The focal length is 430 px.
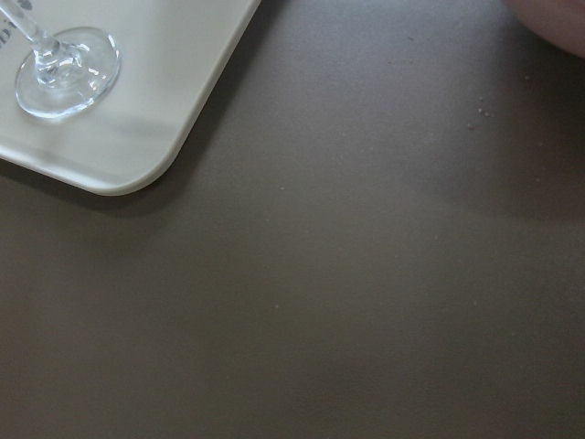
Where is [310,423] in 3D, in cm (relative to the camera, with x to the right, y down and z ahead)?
(0.7, 7.8, 16.3)

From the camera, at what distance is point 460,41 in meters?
0.22

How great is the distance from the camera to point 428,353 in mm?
167

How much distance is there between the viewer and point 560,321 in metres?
0.16

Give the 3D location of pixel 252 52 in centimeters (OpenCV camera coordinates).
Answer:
(-2.3, -9.7, 24.4)

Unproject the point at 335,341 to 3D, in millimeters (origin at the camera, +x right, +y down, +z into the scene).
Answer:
(17, 49, 174)

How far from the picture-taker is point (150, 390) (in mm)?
178

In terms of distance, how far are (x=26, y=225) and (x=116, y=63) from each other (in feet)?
0.34

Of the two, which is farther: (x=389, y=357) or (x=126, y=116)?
(x=126, y=116)

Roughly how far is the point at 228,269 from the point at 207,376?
46 millimetres

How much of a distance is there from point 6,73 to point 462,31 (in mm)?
272

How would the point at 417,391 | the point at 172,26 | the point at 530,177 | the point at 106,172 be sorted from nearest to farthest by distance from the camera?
the point at 417,391, the point at 530,177, the point at 106,172, the point at 172,26

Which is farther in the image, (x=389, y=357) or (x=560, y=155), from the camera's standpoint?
(x=560, y=155)

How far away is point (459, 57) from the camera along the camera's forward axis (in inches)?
8.69

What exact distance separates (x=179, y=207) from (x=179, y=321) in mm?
57

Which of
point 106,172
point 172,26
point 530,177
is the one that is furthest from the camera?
point 172,26

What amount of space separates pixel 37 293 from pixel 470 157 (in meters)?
0.21

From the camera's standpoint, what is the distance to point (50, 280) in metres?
0.21

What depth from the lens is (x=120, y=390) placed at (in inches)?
7.08

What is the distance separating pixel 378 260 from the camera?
0.606 ft

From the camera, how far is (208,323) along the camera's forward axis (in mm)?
185

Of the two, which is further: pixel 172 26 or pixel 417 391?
pixel 172 26

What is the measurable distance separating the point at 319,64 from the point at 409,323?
145 millimetres
